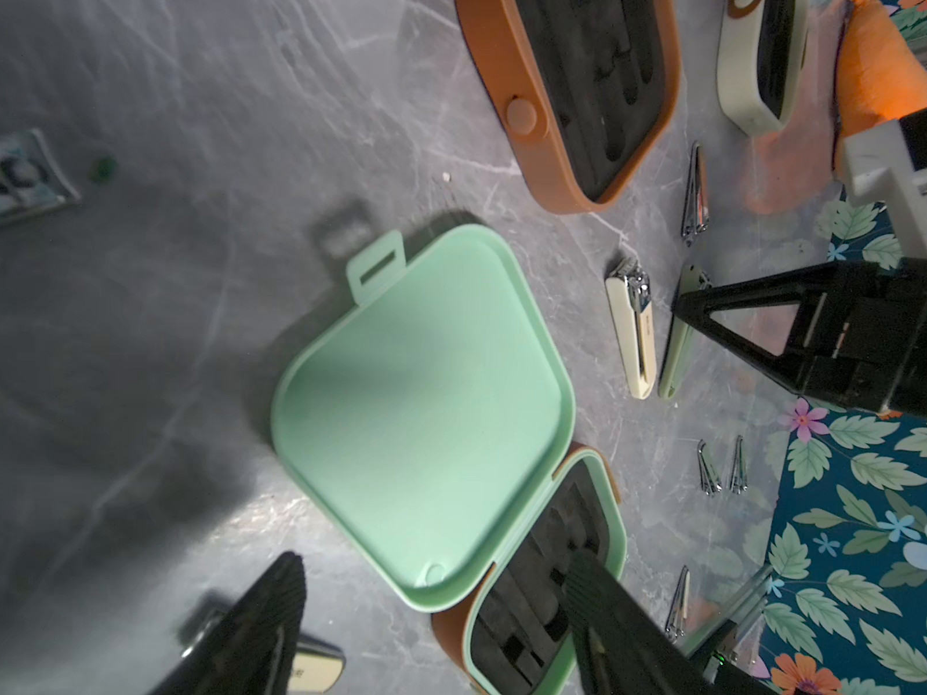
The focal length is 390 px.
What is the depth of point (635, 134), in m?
0.182
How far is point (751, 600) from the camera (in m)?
0.564
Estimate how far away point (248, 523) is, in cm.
11.2
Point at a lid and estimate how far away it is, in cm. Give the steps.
Pixel: (425, 401)
Endpoints: (320, 507), (538, 310)
Size in the image = √((538 - 320)² + (507 - 310)²) = 294 px
True size ≈ 11.1 cm
Distance from the camera = focal length × true size / size in the image = 390 × 11.1 / 294 = 14.7 cm
